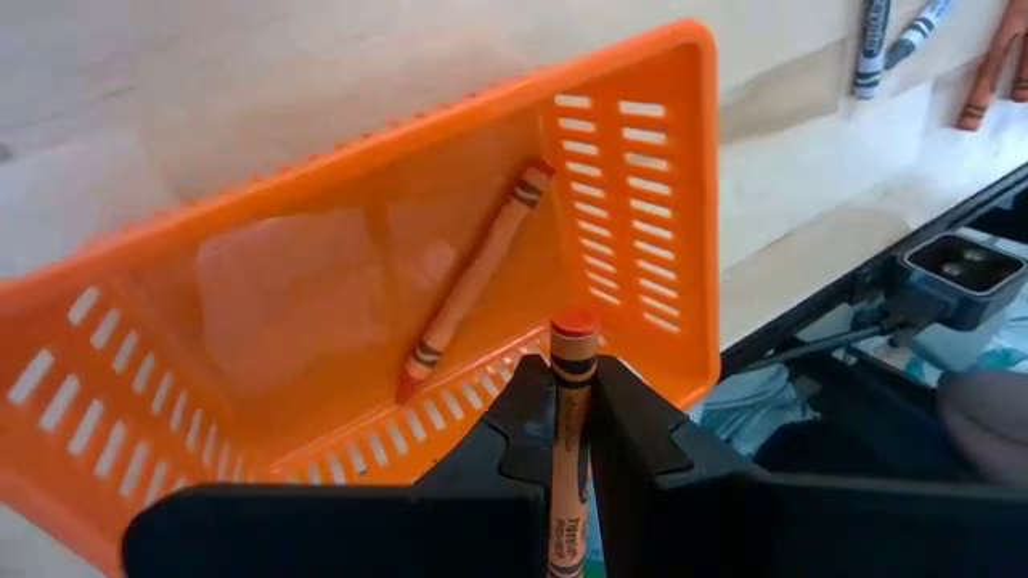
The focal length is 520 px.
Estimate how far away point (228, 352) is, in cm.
14.9
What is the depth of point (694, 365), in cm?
16.6
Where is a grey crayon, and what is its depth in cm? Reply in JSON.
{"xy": [876, 66], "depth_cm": 22.0}
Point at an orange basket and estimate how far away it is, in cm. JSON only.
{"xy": [134, 424], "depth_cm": 11.9}
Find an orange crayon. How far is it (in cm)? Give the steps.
Position in the image: (534, 183)
Opposite edges: (397, 402), (545, 163)
Apparent size = sqrt((545 - 397)^2 + (402 - 163)^2) = 281 px
Real size: about 9.6 cm
Depth = focal length * real size / apparent size = 520 * 9.6 / 281 = 17.8 cm
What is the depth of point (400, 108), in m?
0.145
